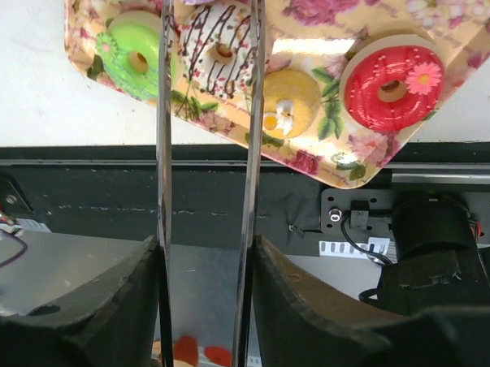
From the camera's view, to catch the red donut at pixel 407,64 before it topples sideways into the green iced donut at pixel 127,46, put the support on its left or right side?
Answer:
left
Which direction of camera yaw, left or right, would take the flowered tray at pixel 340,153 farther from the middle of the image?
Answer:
left
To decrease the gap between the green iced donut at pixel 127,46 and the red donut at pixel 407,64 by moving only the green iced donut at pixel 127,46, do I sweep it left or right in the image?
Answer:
right
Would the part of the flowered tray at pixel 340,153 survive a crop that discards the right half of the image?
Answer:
no
